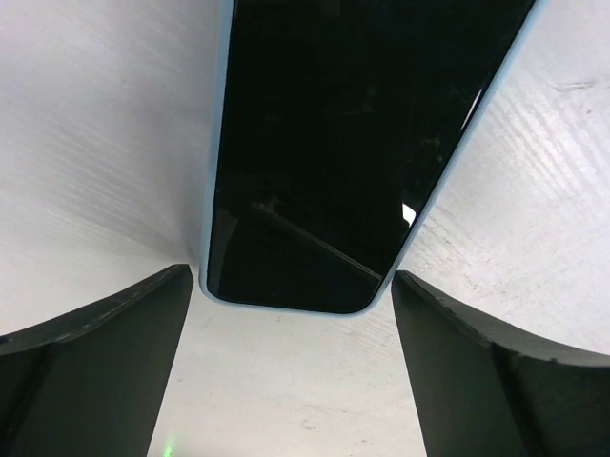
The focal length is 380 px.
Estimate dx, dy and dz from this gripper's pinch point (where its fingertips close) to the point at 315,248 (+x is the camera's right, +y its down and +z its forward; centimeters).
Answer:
(0.9, -1.2, -1.1)

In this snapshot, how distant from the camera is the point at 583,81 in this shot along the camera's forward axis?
112 mm

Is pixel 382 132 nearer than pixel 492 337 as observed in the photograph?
No

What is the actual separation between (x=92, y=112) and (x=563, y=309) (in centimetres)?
22.5

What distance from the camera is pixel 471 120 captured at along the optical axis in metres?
0.110

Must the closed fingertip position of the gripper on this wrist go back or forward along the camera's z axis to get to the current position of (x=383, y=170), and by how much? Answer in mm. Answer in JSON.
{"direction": "back", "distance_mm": 30}

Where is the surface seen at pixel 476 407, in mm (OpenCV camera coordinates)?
(36, 37, 78)

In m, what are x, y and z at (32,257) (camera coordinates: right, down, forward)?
(-0.110, 0.010, 0.151)

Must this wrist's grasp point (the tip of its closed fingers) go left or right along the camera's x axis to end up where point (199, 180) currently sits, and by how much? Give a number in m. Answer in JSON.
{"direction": "left", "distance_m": 0.031}

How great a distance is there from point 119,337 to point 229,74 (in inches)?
2.90

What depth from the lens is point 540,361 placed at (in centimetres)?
6.1

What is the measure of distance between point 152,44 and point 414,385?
13.0 cm

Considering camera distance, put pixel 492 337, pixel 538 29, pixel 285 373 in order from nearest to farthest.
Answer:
pixel 492 337, pixel 538 29, pixel 285 373

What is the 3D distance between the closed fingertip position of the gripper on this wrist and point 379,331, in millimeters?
73

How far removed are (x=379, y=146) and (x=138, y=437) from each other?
11.0cm

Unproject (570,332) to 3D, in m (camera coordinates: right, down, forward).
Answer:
(0.148, 0.055, 0.204)

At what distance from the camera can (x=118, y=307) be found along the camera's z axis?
9.8cm

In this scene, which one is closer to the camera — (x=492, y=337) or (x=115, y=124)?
(x=492, y=337)

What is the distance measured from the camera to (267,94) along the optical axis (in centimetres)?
10.2

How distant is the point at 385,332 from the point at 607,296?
0.111 metres

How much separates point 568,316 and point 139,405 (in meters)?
0.206

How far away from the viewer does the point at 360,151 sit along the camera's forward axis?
115mm

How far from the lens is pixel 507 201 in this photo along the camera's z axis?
0.465 feet

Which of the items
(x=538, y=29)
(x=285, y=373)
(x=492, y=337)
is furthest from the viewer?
(x=285, y=373)

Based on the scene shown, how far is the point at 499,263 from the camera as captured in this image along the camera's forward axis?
0.539 ft

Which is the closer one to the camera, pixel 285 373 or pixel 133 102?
pixel 133 102

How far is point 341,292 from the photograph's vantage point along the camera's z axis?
0.508 feet
